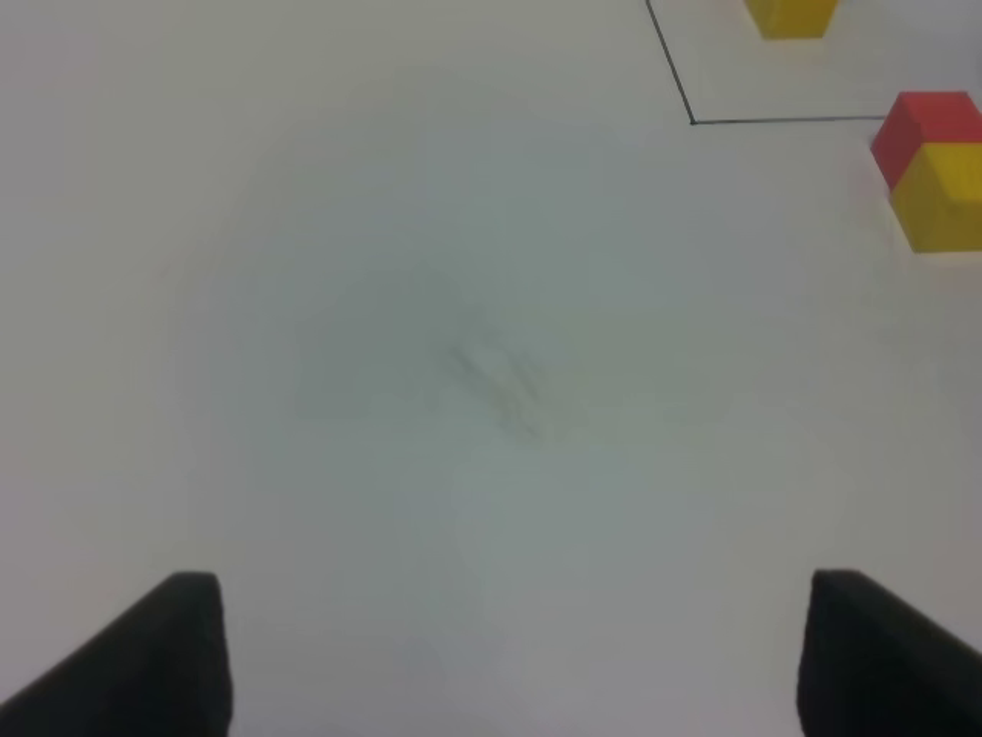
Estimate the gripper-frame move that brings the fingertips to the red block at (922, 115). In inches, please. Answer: 7.7 to the right, then 0.6 up, then 13.7 forward
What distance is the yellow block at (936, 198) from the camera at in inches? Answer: 16.6
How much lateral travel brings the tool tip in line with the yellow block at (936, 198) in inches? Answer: 7.7 to the right
